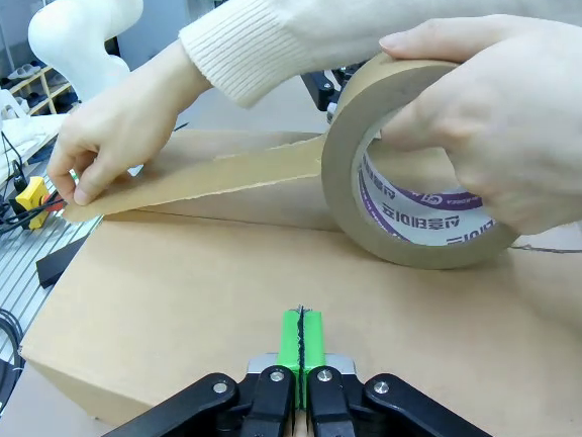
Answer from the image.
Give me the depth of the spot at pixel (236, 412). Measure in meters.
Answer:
0.092 m
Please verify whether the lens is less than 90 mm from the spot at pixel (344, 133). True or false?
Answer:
False
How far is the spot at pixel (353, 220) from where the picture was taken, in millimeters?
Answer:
187 mm
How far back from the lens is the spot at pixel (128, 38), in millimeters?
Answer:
3310 mm
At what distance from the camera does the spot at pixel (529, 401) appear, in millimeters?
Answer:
126 mm
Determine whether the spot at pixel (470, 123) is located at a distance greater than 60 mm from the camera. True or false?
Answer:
True
